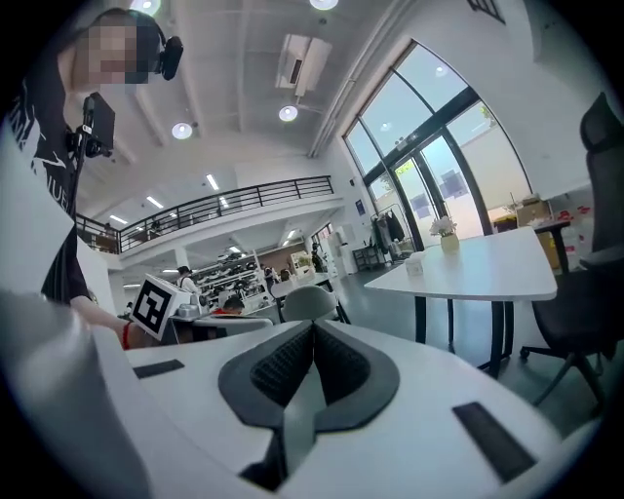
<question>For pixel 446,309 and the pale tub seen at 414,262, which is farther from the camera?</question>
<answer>pixel 446,309</answer>
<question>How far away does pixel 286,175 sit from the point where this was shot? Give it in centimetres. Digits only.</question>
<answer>487.8</answer>
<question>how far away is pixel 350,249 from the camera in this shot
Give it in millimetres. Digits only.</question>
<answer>4868</answer>
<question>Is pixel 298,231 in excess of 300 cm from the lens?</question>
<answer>yes</answer>
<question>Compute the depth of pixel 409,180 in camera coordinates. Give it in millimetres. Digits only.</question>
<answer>2956</answer>
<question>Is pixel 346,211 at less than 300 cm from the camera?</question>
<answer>no</answer>
